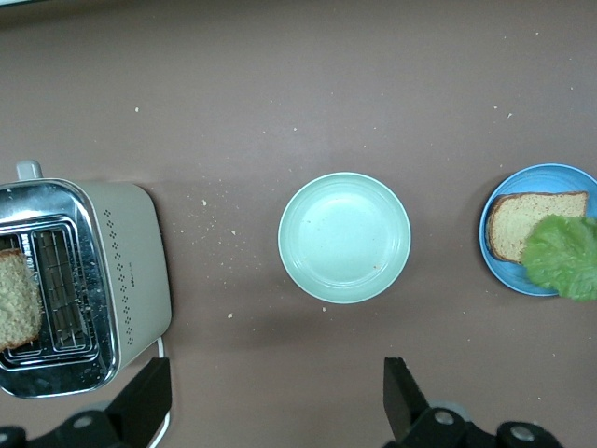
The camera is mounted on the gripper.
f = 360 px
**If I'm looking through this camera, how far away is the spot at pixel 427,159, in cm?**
55.4 centimetres.

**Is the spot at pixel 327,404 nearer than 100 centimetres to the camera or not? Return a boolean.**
True

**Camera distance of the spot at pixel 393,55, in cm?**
54.2 centimetres.

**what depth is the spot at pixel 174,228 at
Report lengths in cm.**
57.6 centimetres.

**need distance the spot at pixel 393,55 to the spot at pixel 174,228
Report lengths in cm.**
43.0 centimetres.

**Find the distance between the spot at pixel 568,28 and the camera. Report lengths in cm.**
53.0 centimetres.

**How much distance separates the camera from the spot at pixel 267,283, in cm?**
57.9 centimetres.

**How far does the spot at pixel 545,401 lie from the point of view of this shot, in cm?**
58.1 centimetres.

